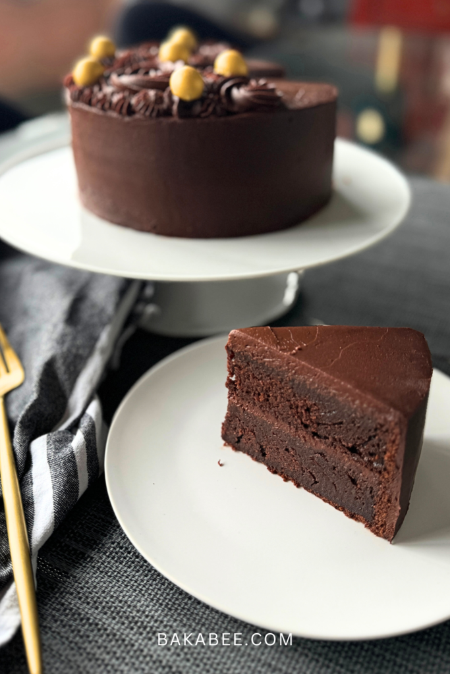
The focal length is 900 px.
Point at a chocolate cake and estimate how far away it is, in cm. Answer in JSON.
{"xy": [198, 148], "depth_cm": 51.9}
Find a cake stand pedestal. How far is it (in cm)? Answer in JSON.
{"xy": [219, 305], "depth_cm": 58.3}
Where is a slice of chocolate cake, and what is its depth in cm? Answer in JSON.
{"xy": [333, 413], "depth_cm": 42.9}
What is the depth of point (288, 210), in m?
0.554
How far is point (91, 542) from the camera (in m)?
0.438
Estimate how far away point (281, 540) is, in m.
0.422
